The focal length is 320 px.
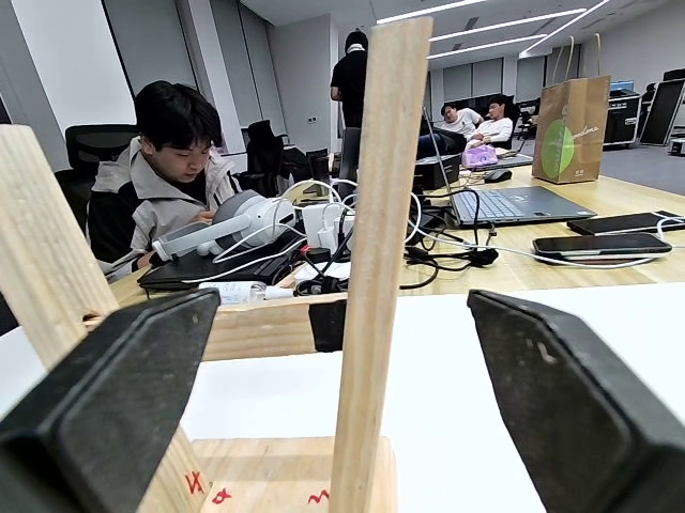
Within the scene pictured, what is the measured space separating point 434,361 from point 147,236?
3.287 ft

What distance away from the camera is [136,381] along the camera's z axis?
62mm

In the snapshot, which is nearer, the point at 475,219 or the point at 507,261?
the point at 507,261

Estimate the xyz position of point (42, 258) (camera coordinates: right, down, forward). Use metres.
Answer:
(-0.131, -0.007, 0.142)

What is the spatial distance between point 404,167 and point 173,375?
3.54 inches

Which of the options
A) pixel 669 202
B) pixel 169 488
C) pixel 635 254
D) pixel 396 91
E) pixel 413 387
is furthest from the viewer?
pixel 669 202

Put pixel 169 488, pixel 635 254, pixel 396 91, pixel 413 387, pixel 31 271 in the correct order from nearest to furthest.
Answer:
pixel 396 91 → pixel 31 271 → pixel 169 488 → pixel 413 387 → pixel 635 254

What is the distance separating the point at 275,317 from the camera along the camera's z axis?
0.460 ft

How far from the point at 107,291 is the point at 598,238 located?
1.995 feet

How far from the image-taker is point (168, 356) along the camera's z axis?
0.07 meters

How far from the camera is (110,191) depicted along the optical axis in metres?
0.95

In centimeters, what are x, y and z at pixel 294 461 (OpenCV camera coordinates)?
(-2.9, 11.5, 20.1)

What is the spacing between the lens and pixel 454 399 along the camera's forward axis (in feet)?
0.86

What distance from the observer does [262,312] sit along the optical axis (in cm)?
14.0

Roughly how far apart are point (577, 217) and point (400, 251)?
2.271 ft

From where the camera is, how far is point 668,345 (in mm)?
279

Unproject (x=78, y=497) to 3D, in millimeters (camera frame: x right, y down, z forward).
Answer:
(-40, 34, 49)

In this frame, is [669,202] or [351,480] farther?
[669,202]

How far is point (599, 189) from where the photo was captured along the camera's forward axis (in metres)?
0.84

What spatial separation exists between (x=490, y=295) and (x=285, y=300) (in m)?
0.09

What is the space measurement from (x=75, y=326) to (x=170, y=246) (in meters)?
0.56

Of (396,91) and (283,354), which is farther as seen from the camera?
(283,354)

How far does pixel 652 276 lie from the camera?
40.6 centimetres
